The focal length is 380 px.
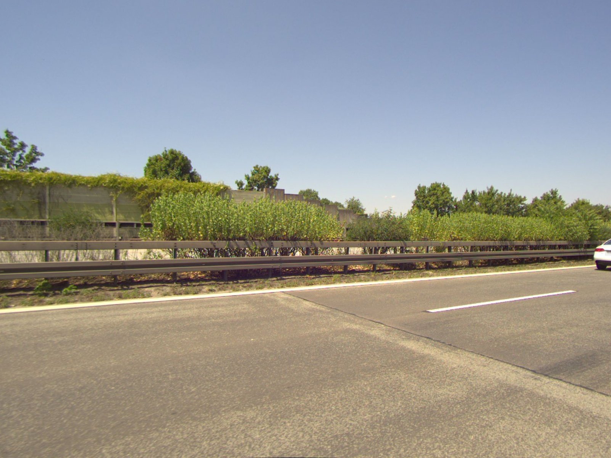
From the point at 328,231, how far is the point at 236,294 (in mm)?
4493

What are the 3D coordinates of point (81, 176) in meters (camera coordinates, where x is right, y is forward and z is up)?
(-15.43, 25.54, 3.46)

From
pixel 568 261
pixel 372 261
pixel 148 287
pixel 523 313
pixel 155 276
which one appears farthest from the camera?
pixel 568 261

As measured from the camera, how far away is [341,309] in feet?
24.2

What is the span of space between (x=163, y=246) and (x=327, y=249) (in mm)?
5772

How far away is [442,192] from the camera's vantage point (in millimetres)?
49238

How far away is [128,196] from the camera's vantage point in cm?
2703

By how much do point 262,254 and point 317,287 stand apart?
2.23m

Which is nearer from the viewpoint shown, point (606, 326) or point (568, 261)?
point (606, 326)

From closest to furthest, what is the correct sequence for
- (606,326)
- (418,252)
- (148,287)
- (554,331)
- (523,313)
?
(554,331) → (606,326) → (523,313) → (148,287) → (418,252)

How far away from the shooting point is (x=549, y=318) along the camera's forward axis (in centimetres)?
673

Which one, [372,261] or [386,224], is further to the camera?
[386,224]

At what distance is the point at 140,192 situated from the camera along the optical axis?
27.2 meters

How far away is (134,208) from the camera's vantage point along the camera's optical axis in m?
27.3

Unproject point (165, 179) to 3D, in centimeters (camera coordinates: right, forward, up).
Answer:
(-1079, 2875, 369)

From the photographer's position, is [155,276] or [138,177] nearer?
[155,276]

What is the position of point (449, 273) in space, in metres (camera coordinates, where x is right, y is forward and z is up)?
(5.25, 13.88, -1.55)

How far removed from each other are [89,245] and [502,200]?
56.8m

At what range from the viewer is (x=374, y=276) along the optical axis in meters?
11.9

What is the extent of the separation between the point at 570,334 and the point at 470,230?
10984 millimetres

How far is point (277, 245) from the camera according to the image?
10639mm

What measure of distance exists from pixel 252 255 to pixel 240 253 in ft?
1.46

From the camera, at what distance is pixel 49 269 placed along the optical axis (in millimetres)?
7508
